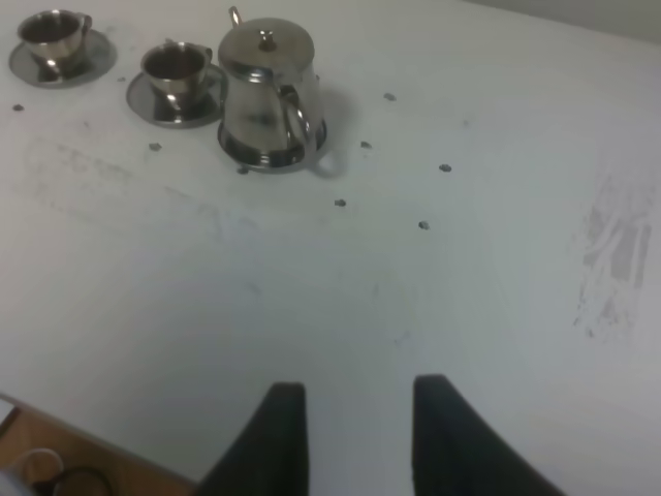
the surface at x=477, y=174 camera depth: 0.527 m
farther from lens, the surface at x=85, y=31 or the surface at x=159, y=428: the surface at x=85, y=31
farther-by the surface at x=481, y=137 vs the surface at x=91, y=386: 0.155 m
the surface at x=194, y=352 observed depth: 0.417 m
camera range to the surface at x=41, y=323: 0.431 m
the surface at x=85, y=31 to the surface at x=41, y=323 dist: 0.314 m
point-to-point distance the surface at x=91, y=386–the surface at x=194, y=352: 0.066 m
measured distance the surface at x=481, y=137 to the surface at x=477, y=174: 0.047 m
